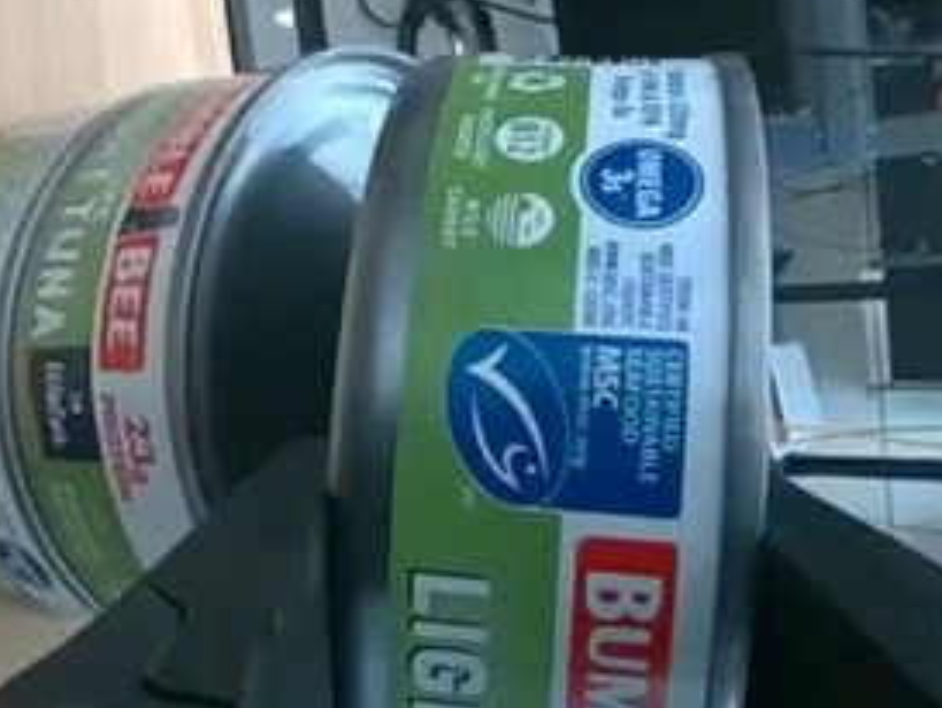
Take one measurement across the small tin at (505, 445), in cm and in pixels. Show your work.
Physical span ~ 3.2 cm
Edges: (338, 431), (764, 467)
Apparent span = sqrt((764 - 338)**2 + (467 - 431)**2) = 428 px
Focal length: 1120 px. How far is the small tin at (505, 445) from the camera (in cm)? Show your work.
Depth = focal length * physical span / apparent span = 1120 * 3.2 / 428 = 8.4 cm
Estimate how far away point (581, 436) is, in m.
0.083
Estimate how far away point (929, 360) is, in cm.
354.2
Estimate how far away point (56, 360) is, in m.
0.132
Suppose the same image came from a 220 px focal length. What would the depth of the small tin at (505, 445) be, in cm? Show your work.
Depth = focal length * physical span / apparent span = 220 * 3.2 / 428 = 1.6 cm
